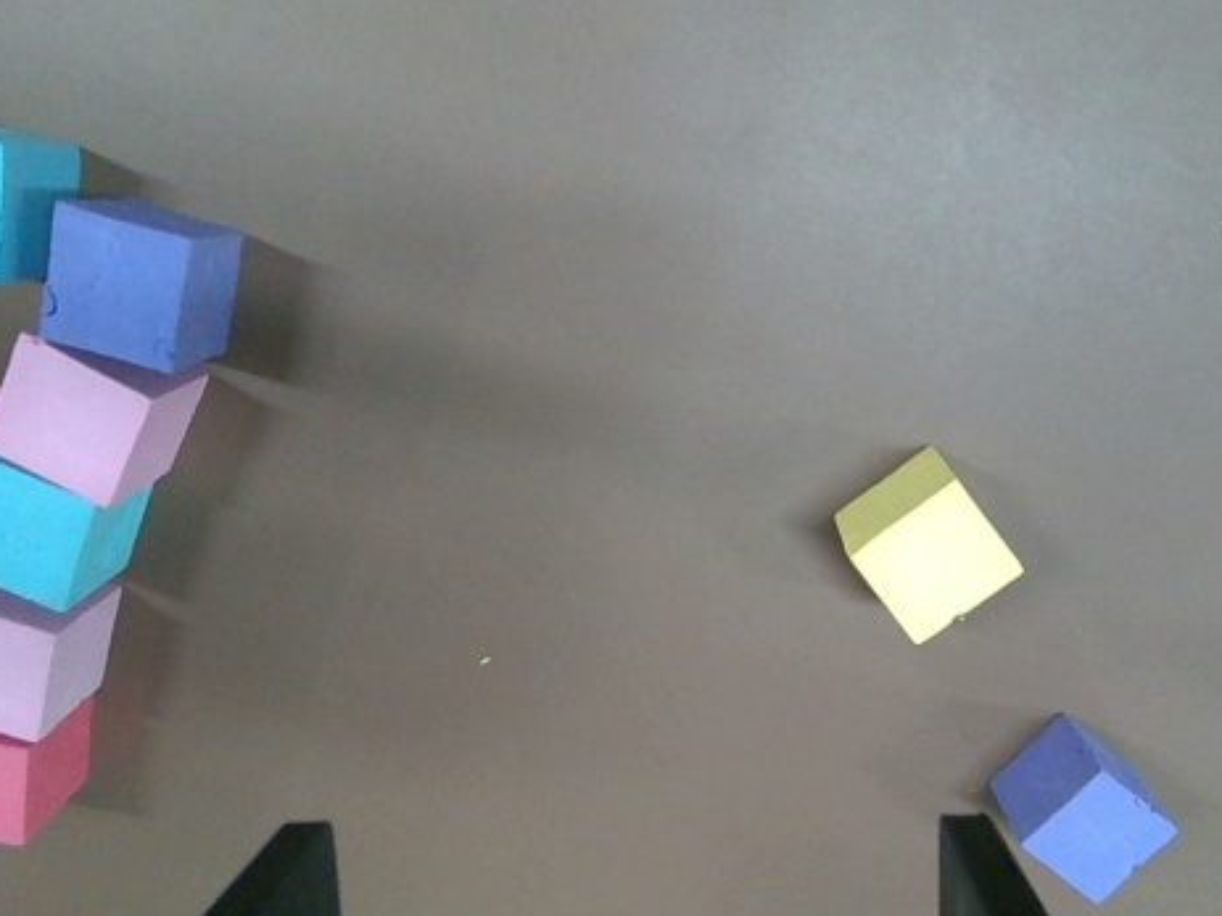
(1) If I'm looking through this camera, how far away is the yellow block at (922, 545)? Reply in plain English.
Solution: Depth: 47.8 cm.
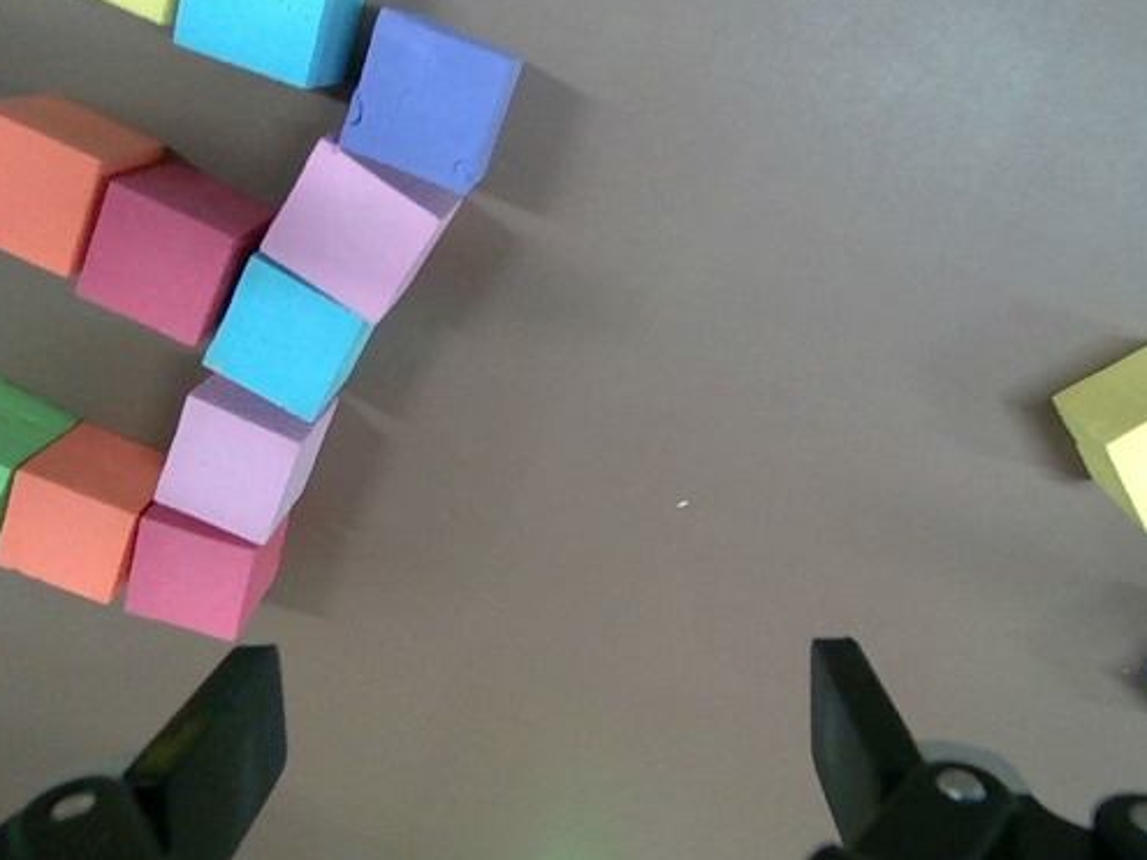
(2) If I'm looking through this camera, how far away is the pink block at (358, 228)? Reply in plain English.
Solution: Depth: 39.6 cm.
